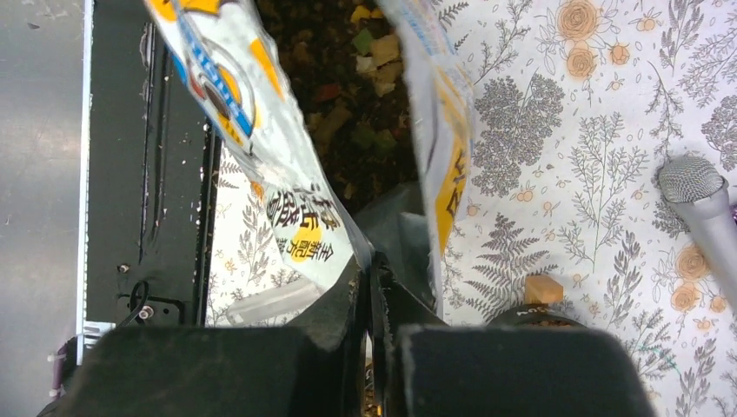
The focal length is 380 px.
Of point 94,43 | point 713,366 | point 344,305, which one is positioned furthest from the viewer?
point 713,366

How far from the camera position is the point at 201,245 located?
15.94 inches

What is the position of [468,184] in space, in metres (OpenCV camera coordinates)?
(0.101, -0.029, 0.393)

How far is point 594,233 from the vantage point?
1.317ft

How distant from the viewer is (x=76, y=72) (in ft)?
1.231

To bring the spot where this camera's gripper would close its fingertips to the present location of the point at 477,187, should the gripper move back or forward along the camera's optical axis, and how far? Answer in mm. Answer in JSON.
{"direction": "forward", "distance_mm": 245}

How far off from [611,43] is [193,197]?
455 millimetres

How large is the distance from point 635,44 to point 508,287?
27.7cm

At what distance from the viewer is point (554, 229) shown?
1.315 feet

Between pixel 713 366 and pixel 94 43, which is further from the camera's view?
pixel 713 366

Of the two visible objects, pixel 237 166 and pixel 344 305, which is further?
pixel 237 166

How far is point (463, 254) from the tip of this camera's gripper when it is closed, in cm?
27.6

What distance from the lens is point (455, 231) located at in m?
0.401

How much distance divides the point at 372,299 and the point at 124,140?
39.8 cm

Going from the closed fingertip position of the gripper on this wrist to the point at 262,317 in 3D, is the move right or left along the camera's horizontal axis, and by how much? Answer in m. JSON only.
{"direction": "left", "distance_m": 0.122}

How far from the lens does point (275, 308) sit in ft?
1.366

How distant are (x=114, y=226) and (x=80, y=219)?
0.037 m

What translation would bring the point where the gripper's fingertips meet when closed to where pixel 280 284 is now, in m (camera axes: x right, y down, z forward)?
(-0.100, 0.060, 0.263)

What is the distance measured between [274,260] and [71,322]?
0.794ft

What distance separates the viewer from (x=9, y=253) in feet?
1.324

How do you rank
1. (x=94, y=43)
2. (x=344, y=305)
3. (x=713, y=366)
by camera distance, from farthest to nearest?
(x=713, y=366), (x=94, y=43), (x=344, y=305)

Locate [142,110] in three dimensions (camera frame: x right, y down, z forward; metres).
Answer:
(-0.235, -0.104, 0.380)

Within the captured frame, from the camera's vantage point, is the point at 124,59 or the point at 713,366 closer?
the point at 124,59

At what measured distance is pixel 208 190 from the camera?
39.7 centimetres

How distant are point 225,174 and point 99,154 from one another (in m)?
0.132

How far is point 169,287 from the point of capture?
41.1cm

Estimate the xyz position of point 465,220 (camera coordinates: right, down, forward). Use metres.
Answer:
(0.099, 0.008, 0.399)
